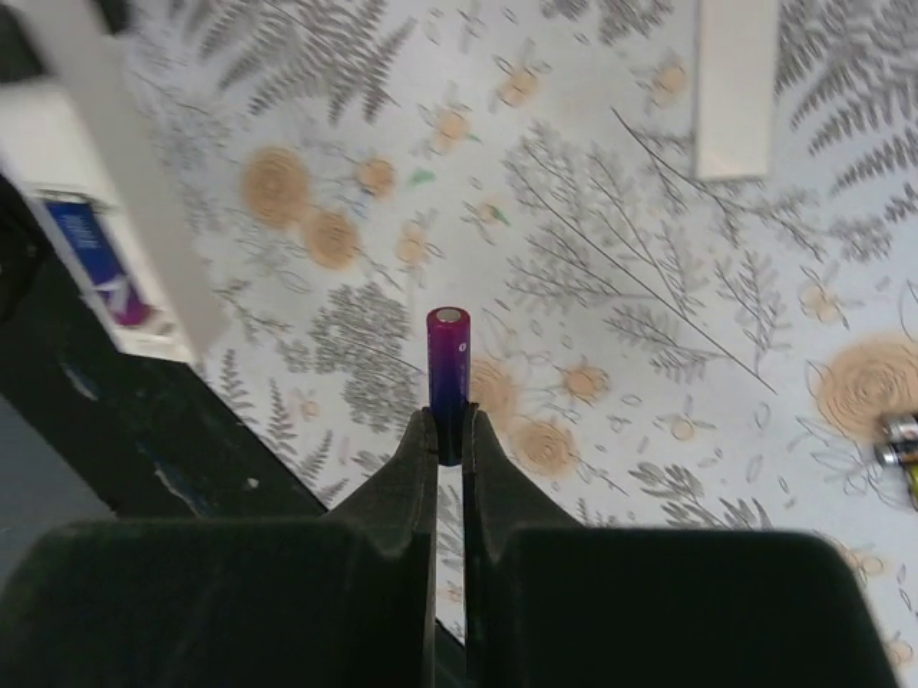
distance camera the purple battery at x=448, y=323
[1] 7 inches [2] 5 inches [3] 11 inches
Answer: [2]
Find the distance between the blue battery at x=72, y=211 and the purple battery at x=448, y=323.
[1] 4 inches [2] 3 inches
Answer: [1]
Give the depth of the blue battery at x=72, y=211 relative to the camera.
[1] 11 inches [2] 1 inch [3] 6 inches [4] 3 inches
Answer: [3]
